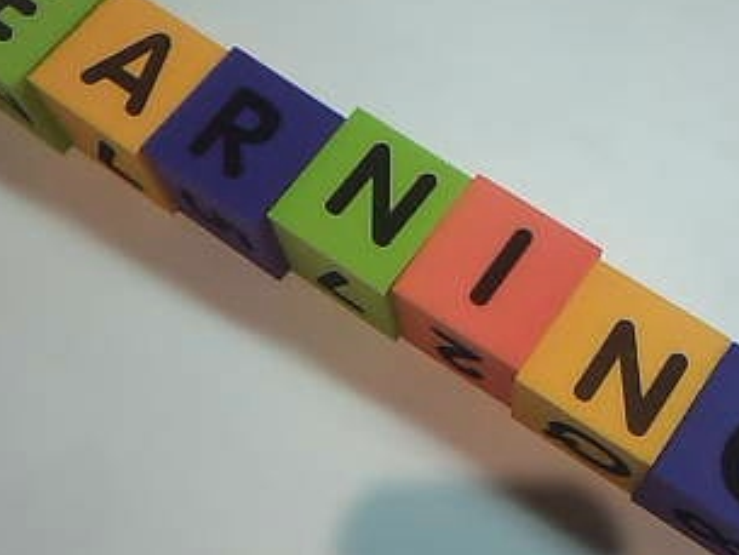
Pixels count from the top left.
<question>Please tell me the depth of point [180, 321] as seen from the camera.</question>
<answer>Approximately 41.7 cm.</answer>
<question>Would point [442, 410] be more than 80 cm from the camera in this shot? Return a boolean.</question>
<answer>false</answer>
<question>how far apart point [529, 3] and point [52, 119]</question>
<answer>I'd say 19.3 cm.</answer>
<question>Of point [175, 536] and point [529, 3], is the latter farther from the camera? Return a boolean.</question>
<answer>true</answer>
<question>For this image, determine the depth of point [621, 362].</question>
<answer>Approximately 34.3 cm.</answer>
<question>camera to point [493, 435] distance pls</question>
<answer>Close to 38.9 cm.</answer>
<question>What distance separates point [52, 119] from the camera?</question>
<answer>About 42.7 cm from the camera.</answer>
